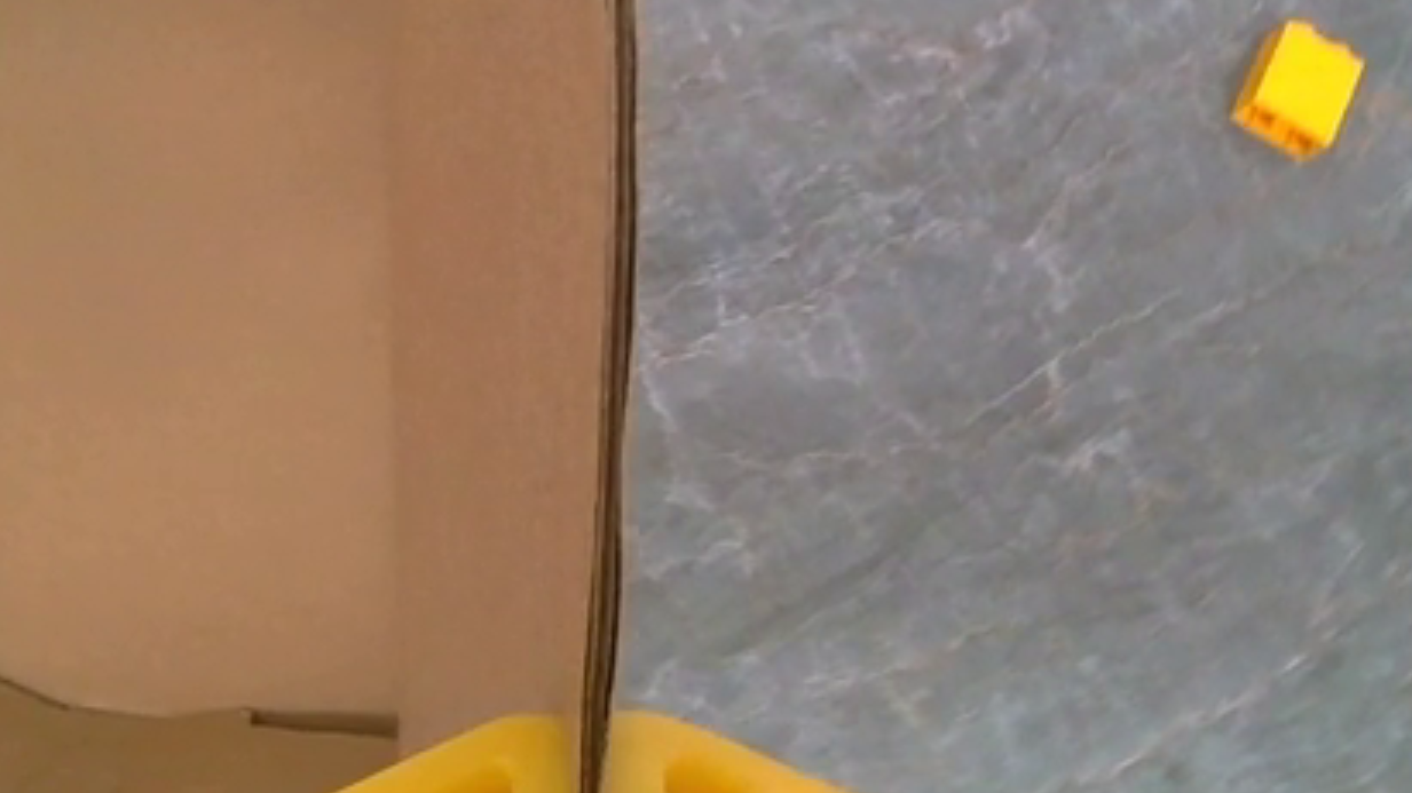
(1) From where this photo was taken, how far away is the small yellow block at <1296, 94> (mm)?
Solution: approximately 482 mm
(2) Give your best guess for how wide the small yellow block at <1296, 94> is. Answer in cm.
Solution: approximately 3.7 cm
